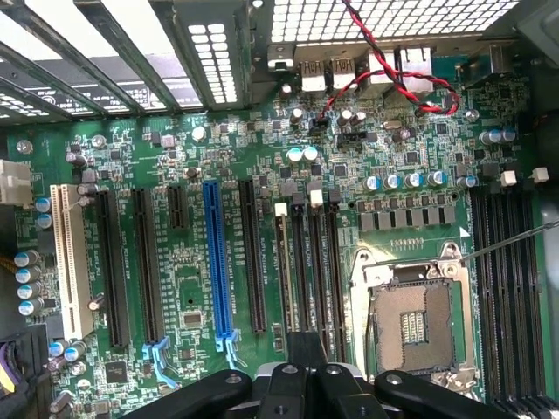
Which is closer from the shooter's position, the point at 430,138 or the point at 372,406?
the point at 372,406

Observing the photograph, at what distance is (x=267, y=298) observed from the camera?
8.25 inches

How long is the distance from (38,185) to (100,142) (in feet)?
0.146

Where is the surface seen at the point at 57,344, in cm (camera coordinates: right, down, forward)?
(-12.6, 7.4, 19.3)

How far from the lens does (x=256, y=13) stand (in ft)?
0.469

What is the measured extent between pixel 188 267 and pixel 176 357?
0.055 m

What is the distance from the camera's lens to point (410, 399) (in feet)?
0.276

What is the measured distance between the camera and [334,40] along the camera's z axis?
0.570 feet

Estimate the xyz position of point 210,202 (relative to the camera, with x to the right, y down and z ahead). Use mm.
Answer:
(-39, -6, 197)

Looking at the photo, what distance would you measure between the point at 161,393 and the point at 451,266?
193 mm

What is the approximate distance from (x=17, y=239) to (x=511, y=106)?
1.032 ft

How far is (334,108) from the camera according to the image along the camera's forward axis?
21.0 cm

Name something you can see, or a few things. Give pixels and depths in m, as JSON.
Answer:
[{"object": "white end clip", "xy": [281, 209], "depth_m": 0.189}, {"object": "ram", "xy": [285, 271], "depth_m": 0.209}]

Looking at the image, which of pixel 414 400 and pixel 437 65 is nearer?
pixel 414 400

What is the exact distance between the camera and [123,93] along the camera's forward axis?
168 mm

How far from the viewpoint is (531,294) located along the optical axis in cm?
21.7

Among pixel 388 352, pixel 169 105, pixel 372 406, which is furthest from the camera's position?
pixel 388 352

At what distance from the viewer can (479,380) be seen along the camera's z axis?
21.7cm
